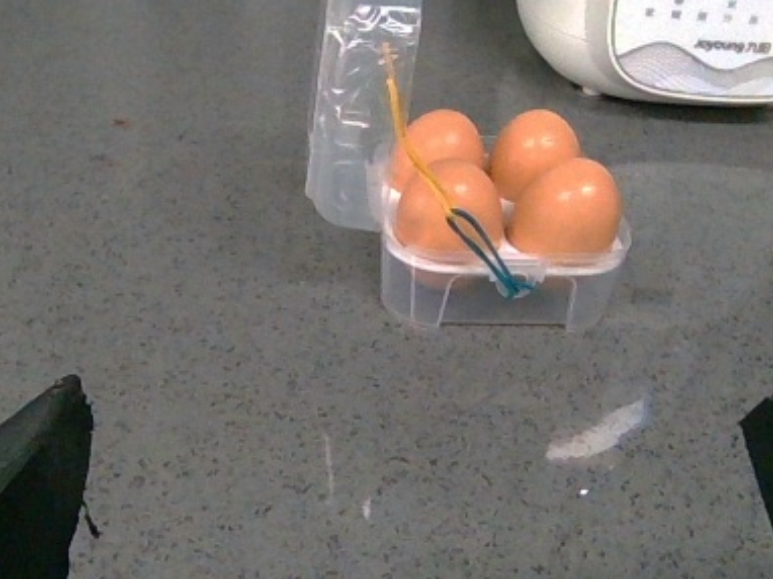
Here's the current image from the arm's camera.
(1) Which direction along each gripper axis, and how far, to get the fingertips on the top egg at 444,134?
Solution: 3.3 centimeters to the right; 6.3 centimeters down; 23.9 centimeters forward
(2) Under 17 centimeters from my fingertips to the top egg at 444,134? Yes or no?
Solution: no
